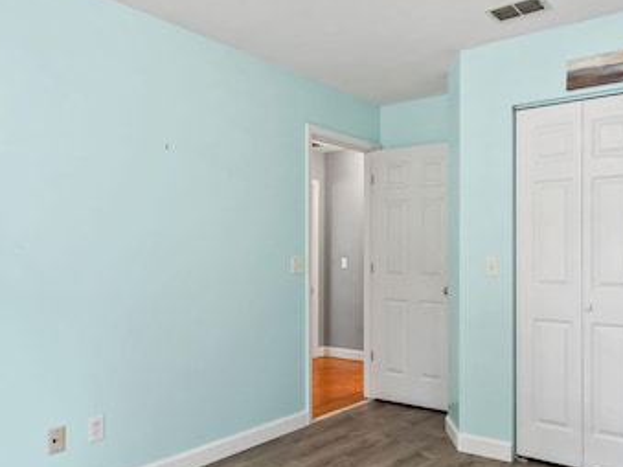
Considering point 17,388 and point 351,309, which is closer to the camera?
point 17,388

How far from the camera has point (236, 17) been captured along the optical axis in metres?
2.90

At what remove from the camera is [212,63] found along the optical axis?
128 inches

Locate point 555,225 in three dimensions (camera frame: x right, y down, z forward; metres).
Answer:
(1.41, -0.05, 2.82)

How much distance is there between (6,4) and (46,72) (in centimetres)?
29

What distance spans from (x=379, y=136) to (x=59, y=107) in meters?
2.55

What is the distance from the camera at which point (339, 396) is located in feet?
14.6

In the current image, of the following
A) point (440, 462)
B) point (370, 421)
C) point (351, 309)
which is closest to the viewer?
point (440, 462)

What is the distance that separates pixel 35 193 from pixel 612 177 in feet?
9.35

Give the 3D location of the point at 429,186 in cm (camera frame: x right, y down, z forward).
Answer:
(95, -37, 403)

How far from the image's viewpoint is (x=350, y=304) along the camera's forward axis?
19.4 ft

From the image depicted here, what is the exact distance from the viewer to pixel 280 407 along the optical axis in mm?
3551

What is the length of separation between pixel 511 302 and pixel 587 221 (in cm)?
64

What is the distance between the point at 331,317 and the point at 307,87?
306cm

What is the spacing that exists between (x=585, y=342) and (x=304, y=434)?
6.37 feet

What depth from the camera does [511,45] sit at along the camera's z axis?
298cm

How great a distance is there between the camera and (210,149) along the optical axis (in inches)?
127

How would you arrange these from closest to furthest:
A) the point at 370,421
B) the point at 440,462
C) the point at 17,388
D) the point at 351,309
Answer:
1. the point at 17,388
2. the point at 440,462
3. the point at 370,421
4. the point at 351,309

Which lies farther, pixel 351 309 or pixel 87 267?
pixel 351 309

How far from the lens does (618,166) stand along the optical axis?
8.53ft

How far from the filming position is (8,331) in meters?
2.43

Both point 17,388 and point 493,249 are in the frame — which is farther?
point 493,249

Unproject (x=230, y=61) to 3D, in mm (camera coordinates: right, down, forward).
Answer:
(-473, -1056, 3342)
